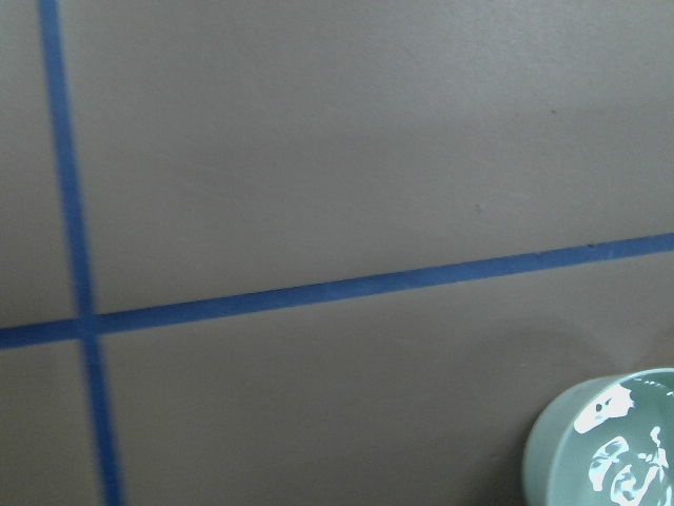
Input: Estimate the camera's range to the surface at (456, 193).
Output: Roughly 26.0 cm.
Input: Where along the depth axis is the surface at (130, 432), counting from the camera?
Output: 23.2 cm, roughly.
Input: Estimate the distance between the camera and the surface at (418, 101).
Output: 26.2 cm or so.
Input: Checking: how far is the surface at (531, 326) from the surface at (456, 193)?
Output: About 8.0 cm, straight-line.
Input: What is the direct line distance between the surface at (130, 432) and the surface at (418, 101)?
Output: roughly 22.0 cm
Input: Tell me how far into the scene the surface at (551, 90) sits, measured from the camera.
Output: Depth: 27.1 cm.
